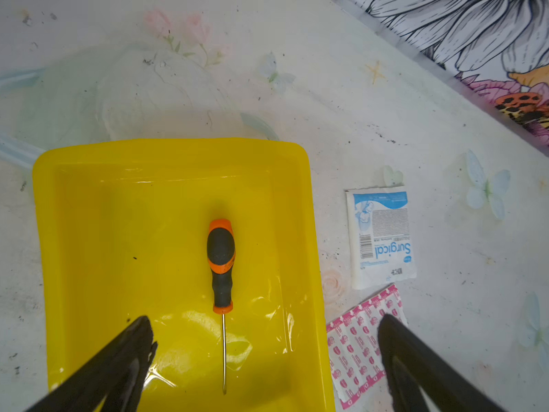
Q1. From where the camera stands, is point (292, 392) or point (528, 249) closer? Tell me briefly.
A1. Should be point (292, 392).

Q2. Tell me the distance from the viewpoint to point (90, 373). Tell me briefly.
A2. Looks like 6.4 centimetres.

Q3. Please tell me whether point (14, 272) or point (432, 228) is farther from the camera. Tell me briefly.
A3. Point (432, 228) is deeper.

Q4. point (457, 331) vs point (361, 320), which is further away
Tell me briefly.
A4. It's point (457, 331).

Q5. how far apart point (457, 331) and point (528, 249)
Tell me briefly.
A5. Best guess: 19.7 centimetres.

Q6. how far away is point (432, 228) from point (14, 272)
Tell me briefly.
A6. Just about 45.1 centimetres.

